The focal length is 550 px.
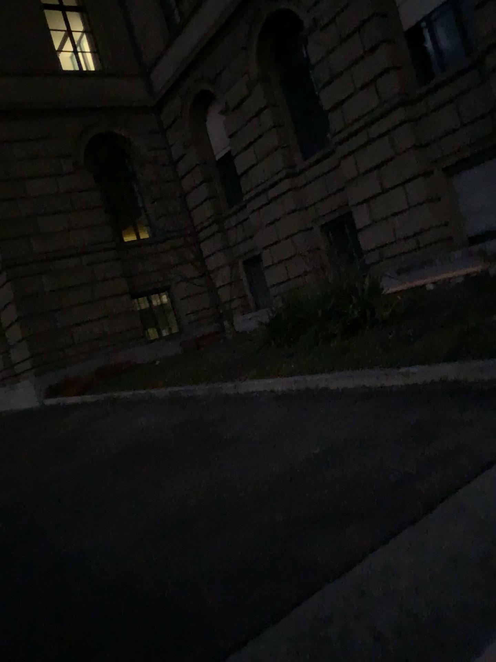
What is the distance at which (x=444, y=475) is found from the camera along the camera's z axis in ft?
7.59

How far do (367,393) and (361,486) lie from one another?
2.00 meters

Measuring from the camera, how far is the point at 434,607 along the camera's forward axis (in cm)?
148

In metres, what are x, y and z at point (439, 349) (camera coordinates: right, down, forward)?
(1.55, 0.20, 4.41)

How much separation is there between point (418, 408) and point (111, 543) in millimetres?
2018

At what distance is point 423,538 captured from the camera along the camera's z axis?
1861 mm

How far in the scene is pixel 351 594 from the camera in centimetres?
165

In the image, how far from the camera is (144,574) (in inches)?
87.7

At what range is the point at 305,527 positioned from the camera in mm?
2223

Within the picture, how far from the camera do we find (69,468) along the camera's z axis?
189 inches

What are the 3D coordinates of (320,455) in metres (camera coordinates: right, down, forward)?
(0.42, 0.75, 3.14)

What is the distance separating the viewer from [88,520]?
320 centimetres

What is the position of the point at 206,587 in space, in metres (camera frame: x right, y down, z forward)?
(-0.14, 0.94, 1.96)

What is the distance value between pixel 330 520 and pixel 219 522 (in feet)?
1.93

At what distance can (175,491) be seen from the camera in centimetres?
326
